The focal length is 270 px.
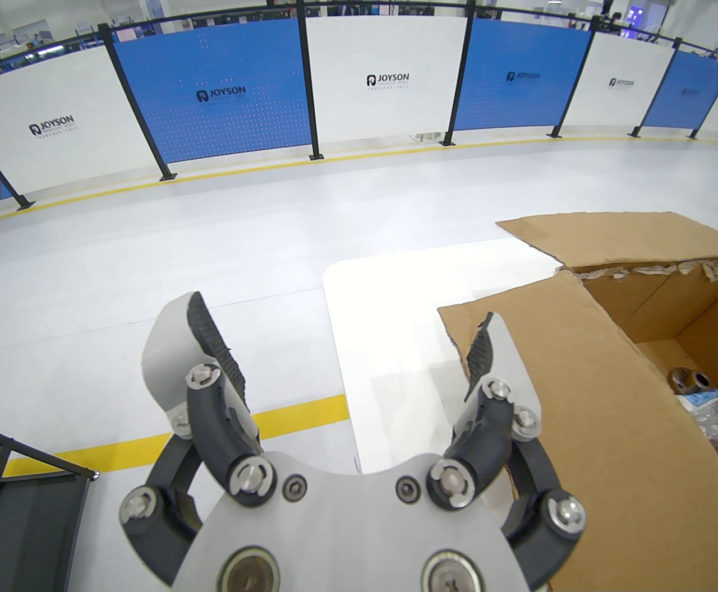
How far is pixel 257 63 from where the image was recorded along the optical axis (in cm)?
205.5

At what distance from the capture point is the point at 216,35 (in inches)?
73.50

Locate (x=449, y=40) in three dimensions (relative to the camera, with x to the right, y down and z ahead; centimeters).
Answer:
(89.5, -229.5, 221.0)

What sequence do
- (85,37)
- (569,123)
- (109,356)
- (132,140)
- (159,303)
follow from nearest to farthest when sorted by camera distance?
(109,356)
(159,303)
(85,37)
(132,140)
(569,123)

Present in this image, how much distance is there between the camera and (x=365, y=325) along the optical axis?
39.4 centimetres

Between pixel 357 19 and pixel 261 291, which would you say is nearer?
pixel 261 291

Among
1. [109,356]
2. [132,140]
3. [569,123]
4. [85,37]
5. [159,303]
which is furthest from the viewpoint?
[569,123]

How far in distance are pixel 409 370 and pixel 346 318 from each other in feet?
0.387

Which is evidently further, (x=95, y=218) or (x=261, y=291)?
(x=95, y=218)

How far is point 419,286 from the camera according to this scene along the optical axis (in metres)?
0.451

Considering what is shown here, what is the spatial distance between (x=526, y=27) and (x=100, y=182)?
4.204 m

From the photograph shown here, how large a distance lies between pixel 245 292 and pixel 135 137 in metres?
2.028

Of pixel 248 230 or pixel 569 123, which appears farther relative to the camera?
pixel 569 123

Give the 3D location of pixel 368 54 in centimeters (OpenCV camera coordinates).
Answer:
(17.4, -210.1, 217.7)

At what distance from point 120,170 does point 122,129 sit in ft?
1.193

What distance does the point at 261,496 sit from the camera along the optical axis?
0.076 metres

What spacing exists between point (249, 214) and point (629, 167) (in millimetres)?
3754

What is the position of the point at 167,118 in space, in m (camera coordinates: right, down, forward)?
(-1.512, -1.541, 2.142)

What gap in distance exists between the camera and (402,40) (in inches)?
84.91

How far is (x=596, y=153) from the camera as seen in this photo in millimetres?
2748

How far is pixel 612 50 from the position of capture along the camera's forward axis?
254.4 cm

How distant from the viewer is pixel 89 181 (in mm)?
2306

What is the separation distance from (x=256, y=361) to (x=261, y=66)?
93.28 inches
